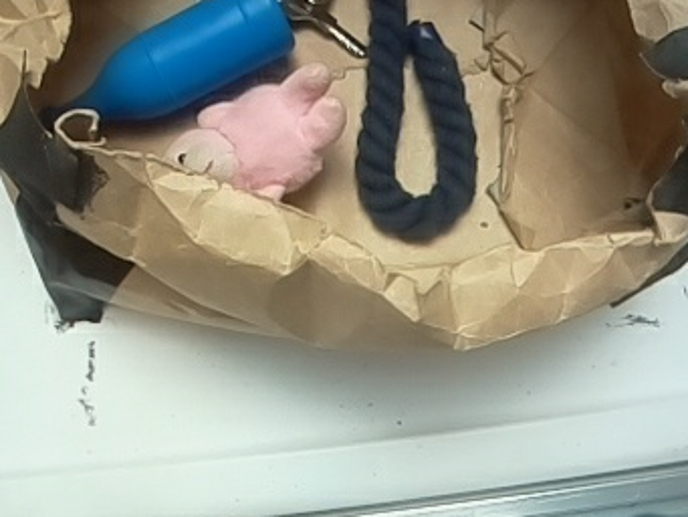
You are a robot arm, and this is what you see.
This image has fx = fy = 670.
(1) Pixel x=436, y=499 — depth, in centimetres?
Solution: 27.7 cm
(2) Quick one: depth of pixel x=412, y=53, in centimetres?
Solution: 30.6 cm
(3) Checking: how far is pixel x=120, y=95 from my camera right now, in centimetres?
Solution: 28.0 cm
(4) How far does pixel x=109, y=67 lie from the point of view of this shot, in centimetres?
Solution: 28.3 cm
(5) At what distance from the camera does pixel x=450, y=83 appear, in centimetres?
Solution: 29.9 cm
(6) Give me the direct distance from pixel x=412, y=53 to pixel x=436, y=499. Report lengths in centimetres.
Solution: 19.6 cm
